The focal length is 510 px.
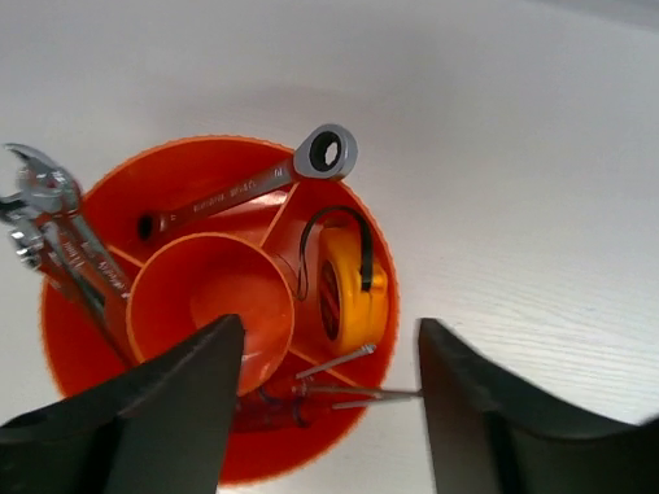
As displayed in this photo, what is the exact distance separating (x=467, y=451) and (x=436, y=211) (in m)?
0.239

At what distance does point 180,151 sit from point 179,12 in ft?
0.470

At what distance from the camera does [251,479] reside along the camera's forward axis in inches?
8.35

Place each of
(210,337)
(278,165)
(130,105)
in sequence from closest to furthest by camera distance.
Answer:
1. (210,337)
2. (278,165)
3. (130,105)

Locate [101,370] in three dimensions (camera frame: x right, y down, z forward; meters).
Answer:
(-0.100, 0.055, 0.224)

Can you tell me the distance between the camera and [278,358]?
0.206 m

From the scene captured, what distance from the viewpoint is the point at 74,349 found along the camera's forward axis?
0.217 meters

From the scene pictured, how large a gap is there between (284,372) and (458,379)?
144 millimetres

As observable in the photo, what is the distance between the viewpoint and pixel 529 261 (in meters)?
0.313

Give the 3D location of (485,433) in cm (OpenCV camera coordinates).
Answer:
(2.3, 2.8, 7.3)

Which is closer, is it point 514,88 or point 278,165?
point 278,165

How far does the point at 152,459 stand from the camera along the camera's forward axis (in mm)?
82

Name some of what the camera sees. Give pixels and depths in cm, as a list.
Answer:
- orange tub (108, 199): 21.8 cm

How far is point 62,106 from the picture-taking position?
31.0 centimetres

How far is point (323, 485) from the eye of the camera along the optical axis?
30.1cm

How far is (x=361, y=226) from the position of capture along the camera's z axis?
0.719ft

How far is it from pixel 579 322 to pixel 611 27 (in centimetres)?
19.1

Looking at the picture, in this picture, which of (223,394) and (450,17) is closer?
(223,394)
